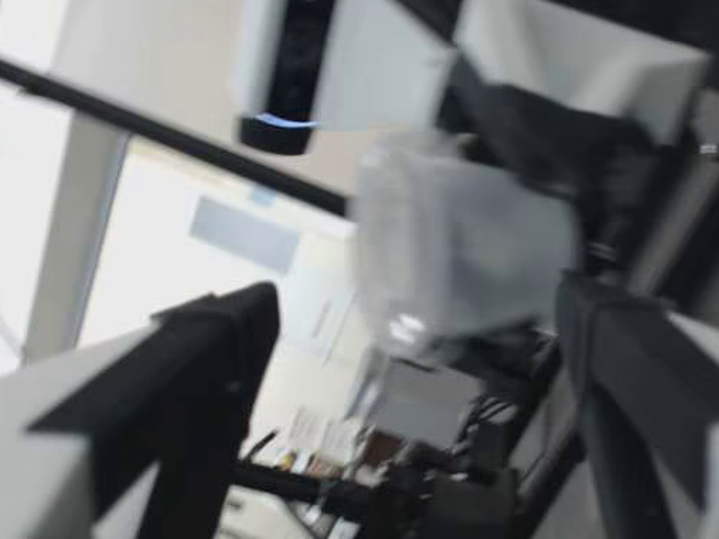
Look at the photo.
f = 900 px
Figure out whether the spot at (518, 536) or the spot at (474, 436) is nearer the camera.
spot at (518, 536)

What depth does the camera see the spot at (510, 517) at? I need it in centimetres.
80.4

From the camera, how far is the spot at (554, 393)? I need it in centimetres.
92.3

Looking at this photo, what's the depth of the spot at (702, 215)? I need it in centimetres.
64.8

What is the distance between the camera and the spot at (531, 432)? I need it in centimetres.
94.9

